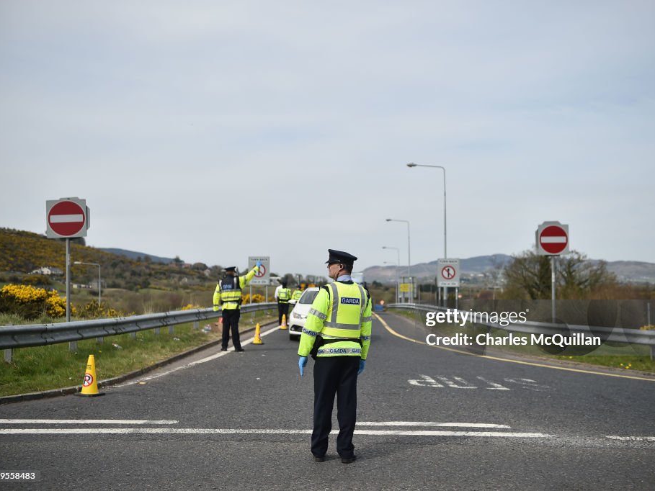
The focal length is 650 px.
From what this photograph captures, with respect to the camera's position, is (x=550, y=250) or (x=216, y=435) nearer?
(x=216, y=435)

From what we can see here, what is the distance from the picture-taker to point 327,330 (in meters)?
6.15

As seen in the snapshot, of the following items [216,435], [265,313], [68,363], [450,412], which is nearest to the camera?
[216,435]

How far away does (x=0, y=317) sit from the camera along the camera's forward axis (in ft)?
53.8

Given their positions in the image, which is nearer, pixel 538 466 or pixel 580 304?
pixel 538 466

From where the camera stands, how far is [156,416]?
795 cm

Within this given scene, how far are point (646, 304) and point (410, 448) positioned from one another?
24.0m

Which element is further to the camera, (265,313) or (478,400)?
(265,313)

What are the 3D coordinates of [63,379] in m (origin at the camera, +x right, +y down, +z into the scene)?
(-4.09, 2.08, 10.15)

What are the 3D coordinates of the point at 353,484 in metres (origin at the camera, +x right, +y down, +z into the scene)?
(0.21, 1.95, 5.29)

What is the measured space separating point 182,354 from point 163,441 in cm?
834

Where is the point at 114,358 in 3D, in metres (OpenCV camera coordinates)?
(-4.09, 2.17, 12.54)

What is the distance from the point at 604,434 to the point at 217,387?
18.9 feet

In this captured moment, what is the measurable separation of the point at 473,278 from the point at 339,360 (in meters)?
63.3

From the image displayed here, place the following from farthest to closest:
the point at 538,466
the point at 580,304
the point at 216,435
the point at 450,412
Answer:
the point at 580,304 > the point at 450,412 > the point at 216,435 > the point at 538,466

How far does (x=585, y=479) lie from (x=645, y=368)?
902 cm

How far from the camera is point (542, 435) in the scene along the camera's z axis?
23.2ft

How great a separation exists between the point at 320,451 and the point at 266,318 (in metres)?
27.9

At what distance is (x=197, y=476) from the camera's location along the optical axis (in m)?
5.43

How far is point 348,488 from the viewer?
5.16m

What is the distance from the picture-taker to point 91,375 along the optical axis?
923cm

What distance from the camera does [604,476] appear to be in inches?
216

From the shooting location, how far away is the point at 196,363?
13.7m
